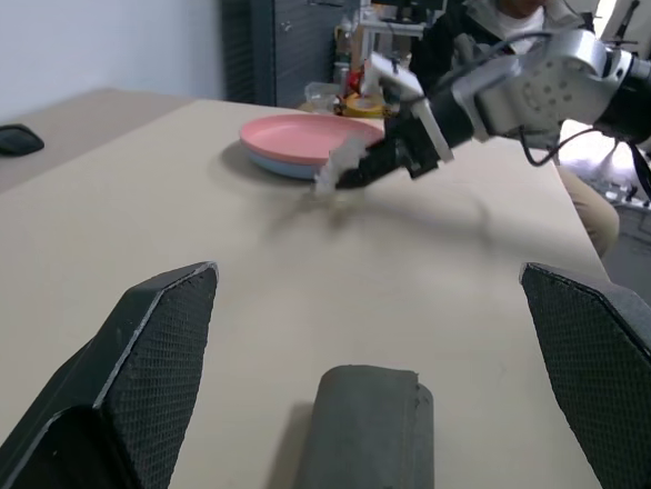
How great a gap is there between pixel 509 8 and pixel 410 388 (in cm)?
134.8

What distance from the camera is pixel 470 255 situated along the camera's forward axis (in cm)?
38.9

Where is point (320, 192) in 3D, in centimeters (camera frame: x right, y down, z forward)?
(-0.5, -5.2, 44.6)

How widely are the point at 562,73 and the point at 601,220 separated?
92.5 centimetres

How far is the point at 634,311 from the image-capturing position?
7.0cm

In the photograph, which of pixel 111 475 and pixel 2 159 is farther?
pixel 2 159

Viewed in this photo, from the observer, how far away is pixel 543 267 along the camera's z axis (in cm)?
9.5

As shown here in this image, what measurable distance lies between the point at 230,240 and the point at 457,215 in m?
0.230

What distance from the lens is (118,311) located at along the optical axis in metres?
0.072

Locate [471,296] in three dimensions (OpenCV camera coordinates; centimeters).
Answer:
(11.3, 4.0, 33.8)

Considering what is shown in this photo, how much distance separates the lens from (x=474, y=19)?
4.119ft

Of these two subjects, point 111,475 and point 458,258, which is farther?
point 458,258

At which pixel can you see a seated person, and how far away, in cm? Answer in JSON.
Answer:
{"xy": [507, 16], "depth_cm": 123.7}

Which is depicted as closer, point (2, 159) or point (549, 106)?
point (549, 106)

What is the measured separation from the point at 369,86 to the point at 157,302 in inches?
12.94

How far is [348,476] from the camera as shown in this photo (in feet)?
0.585

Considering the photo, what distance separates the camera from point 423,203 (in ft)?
1.543

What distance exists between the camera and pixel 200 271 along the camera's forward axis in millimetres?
94
